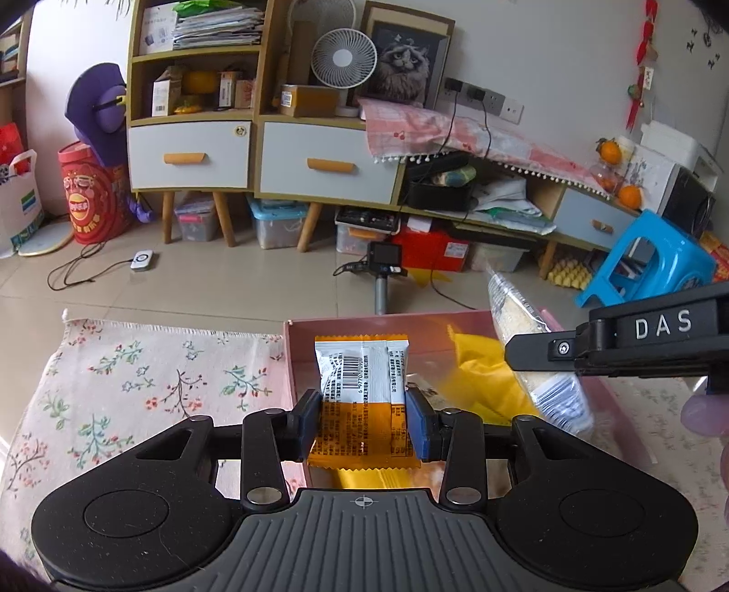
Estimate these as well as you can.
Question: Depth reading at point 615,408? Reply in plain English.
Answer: That's 22.0 cm.

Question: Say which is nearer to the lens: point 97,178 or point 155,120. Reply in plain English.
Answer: That's point 155,120.

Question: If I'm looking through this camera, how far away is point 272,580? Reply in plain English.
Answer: 3.8 cm, roughly.

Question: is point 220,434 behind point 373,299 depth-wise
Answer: no

